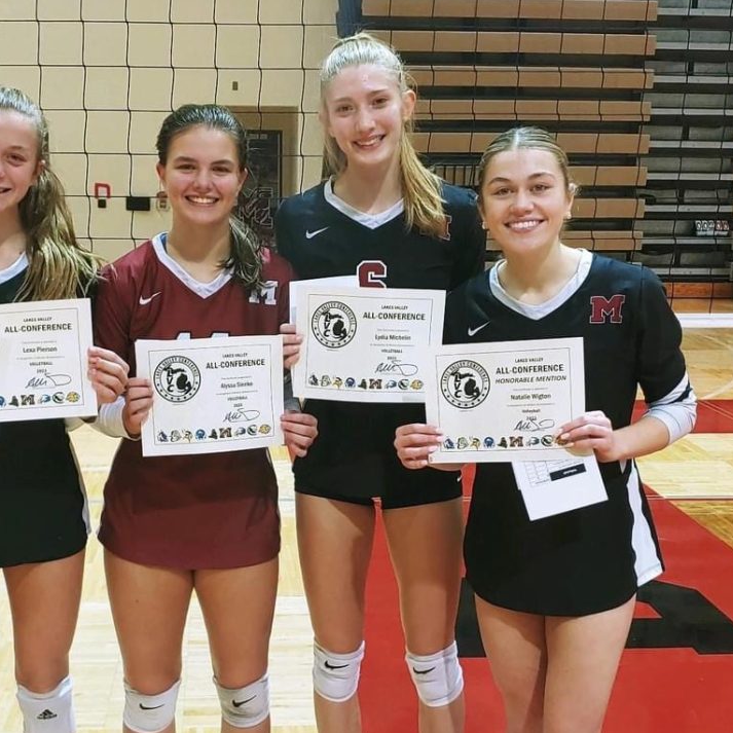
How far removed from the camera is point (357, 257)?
215cm

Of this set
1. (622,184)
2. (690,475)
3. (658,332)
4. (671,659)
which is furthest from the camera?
(622,184)

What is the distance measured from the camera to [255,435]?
2.04m

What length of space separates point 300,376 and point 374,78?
567 mm

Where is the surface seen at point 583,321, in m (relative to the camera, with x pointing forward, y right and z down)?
(1.96, 0.37, -0.08)

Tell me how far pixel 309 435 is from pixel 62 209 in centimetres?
62

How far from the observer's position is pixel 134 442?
2055 millimetres

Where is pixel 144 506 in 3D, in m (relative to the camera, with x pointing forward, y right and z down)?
(2.04, -0.41, 0.26)

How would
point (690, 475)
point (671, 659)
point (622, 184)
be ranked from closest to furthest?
point (671, 659), point (690, 475), point (622, 184)

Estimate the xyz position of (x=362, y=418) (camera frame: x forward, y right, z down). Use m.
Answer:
(2.15, -0.01, 0.10)

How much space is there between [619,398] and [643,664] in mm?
1674

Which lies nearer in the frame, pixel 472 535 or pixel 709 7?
pixel 472 535

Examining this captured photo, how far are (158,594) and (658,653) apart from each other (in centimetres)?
198

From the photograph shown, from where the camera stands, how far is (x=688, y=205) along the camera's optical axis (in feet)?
40.9

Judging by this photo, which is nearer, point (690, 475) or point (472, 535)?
point (472, 535)

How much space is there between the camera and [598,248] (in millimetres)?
11924

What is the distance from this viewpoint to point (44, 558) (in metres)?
1.97

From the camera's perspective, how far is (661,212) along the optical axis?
12.4 metres

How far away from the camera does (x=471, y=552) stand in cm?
202

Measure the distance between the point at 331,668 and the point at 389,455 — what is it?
0.48m

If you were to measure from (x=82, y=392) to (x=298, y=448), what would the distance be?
412 millimetres

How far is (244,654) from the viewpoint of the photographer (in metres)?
2.11

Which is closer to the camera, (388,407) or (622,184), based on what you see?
(388,407)
